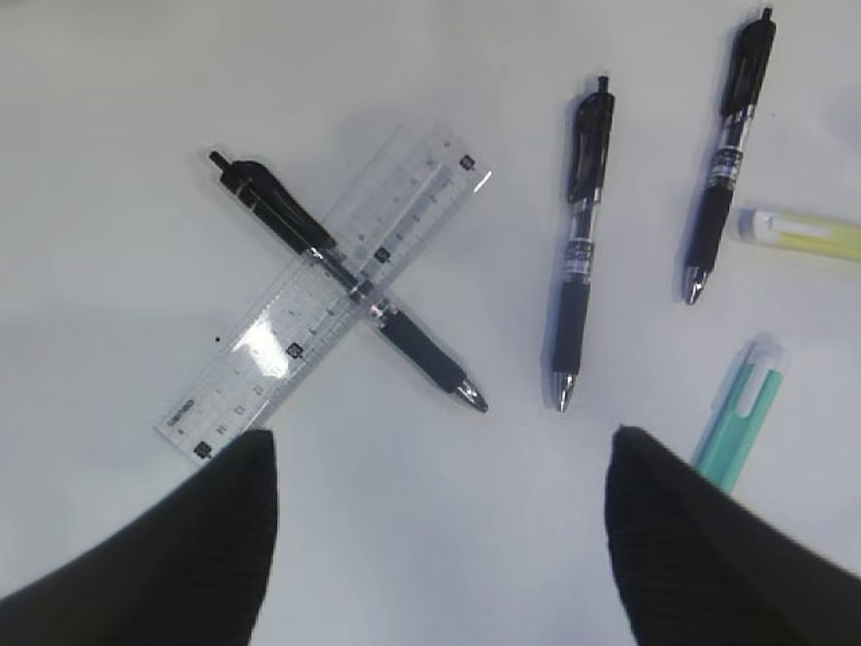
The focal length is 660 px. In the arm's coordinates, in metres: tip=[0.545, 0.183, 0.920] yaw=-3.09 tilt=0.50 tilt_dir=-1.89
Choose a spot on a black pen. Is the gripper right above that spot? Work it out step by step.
Black pen: pixel (343, 281)
Spot straight below the gripper: (366, 415)
Error right in the image: about -0.010 m
Error up in the image: about 0.053 m
Image right, in the arm's axes = (cos(yaw), sin(yaw)) = (cos(-3.09), sin(-3.09)) = (-0.999, -0.052)
Image up, in the arm's axes = (-sin(yaw), cos(yaw)) = (0.052, -0.999)
Move = error right * image right + error up * image up = -0.010 * (-0.999, -0.052) + 0.053 * (0.052, -0.999) = (0.013, -0.052) m
Goal = tip + move = (0.545, 0.183) + (0.013, -0.052) = (0.558, 0.131) m
Length of the move = sqrt(0.013^2 + (-0.052)^2) = 0.054 m
Lined up (within 0.02 m)? 0.054 >= 0.02, so no
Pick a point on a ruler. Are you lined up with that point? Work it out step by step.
Ruler: pixel (324, 303)
Spot straight below the gripper: (366, 415)
Error right in the image: about -0.018 m
Error up in the image: about 0.044 m
Image right, in the arm's axes = (cos(yaw), sin(yaw)) = (cos(-3.09), sin(-3.09)) = (-0.999, -0.052)
Image up, in the arm's axes = (-sin(yaw), cos(yaw)) = (0.052, -0.999)
Move = error right * image right + error up * image up = -0.018 * (-0.999, -0.052) + 0.044 * (0.052, -0.999) = (0.020, -0.043) m
Goal = tip + move = (0.545, 0.183) + (0.020, -0.043) = (0.565, 0.140) m
Length of the move = sqrt(0.020^2 + (-0.043)^2) = 0.047 m
Lined up (within 0.02 m)? 0.047 >= 0.02, so no
